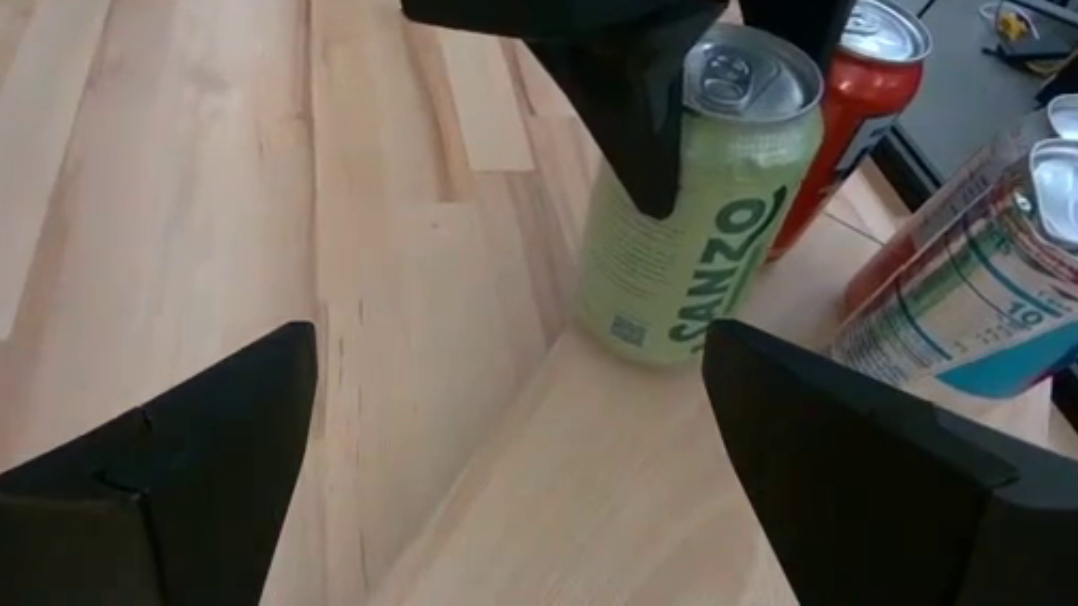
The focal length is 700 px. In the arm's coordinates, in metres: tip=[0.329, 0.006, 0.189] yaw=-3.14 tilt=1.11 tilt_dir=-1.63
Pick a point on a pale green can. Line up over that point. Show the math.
Pale green can: pixel (692, 210)
Going straight down, the gripper lands: below the picture
Error right in the picture ≈ 0.071 m
Error up in the picture ≈ 0.091 m
Picture right, in the arm's axes = (cos(yaw), sin(yaw)) = (cos(-3.14), sin(-3.14)) = (-1.000, -0.002)
Picture up, in the arm's axes = (-sin(yaw), cos(yaw)) = (0.002, -1.000)
Move = error right × picture right + error up × picture up = 0.071 × (-1.000, -0.002) + 0.091 × (0.002, -1.000) = (-0.071, -0.091) m
New position = tip + move = (0.329, 0.006) + (-0.071, -0.091) = (0.258, -0.085) m
Length of the move = √((-0.071)² + (-0.091)²) = 0.115 m
Already lined up (within 0.02 m)? 0.115 ≥ 0.02, so no
